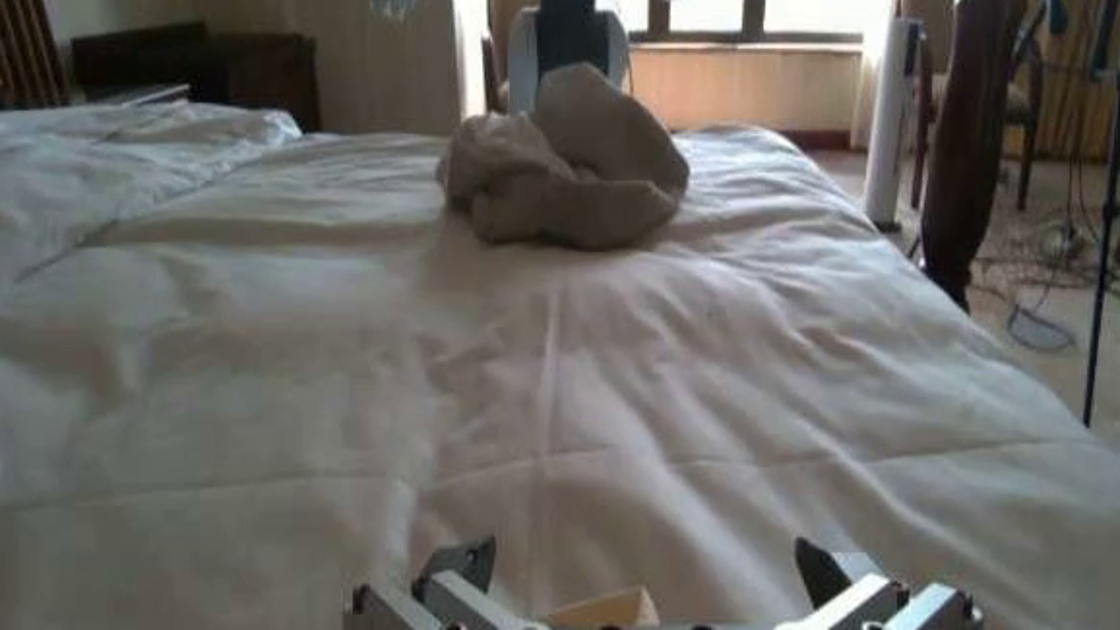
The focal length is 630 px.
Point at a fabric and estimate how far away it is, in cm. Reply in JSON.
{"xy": [268, 382], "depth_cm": 51.4}
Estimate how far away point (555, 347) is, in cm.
54.5
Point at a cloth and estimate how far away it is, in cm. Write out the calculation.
Position in the image: (535, 185)
Endpoints: (473, 225), (656, 120)
Span in the image = √((656 - 473)² + (225 - 120)²) = 211 px
True span ≈ 29.1 cm
Distance from the camera = focal length · true span / span in the image = 630 · 29.1 / 211 = 86.9 cm
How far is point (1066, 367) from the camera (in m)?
1.781
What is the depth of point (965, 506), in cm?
38.4
